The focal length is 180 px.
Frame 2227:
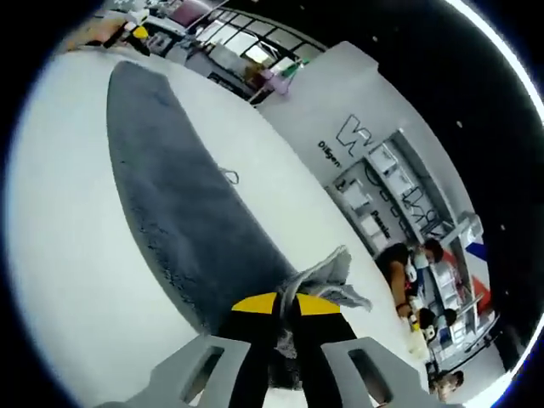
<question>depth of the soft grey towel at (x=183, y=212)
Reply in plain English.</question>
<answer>Roughly 15.9 cm.</answer>
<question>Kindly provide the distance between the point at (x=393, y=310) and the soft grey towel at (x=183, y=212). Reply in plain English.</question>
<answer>Close to 92.6 cm.</answer>
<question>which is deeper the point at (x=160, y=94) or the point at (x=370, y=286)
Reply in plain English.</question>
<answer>The farther one is the point at (x=370, y=286).</answer>
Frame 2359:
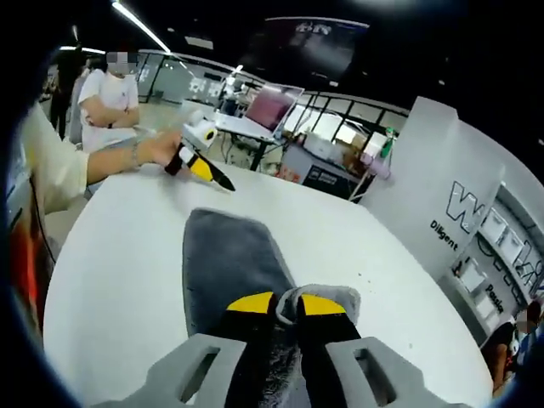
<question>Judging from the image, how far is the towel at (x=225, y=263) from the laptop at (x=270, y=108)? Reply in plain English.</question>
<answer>Just about 69.3 cm.</answer>
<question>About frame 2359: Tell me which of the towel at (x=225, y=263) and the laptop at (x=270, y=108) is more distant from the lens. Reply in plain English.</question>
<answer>The laptop sits farther back.</answer>
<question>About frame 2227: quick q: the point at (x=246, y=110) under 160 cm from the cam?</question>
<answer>yes</answer>
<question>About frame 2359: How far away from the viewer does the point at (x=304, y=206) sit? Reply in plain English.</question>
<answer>The point at (x=304, y=206) sits about 58.8 cm away.</answer>
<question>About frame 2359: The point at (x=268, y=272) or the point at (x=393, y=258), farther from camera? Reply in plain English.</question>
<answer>The point at (x=393, y=258) is more distant.</answer>
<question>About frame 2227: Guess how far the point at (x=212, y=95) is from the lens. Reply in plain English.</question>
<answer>The point at (x=212, y=95) sits about 51.8 cm away.</answer>
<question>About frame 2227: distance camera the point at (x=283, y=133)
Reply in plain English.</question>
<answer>Roughly 263.4 cm from the viewpoint.</answer>
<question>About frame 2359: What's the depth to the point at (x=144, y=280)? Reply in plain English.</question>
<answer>It's roughly 16.3 cm from the lens.</answer>
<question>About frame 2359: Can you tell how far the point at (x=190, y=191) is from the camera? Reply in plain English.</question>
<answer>36.8 cm from the camera.</answer>
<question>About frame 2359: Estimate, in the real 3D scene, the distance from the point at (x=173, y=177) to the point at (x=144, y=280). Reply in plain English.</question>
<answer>That's roughly 29.1 cm.</answer>
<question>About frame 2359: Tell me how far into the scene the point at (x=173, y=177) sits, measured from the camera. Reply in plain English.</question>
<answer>That's 37.9 cm.</answer>
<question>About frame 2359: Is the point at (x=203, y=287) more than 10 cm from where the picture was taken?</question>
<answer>yes</answer>
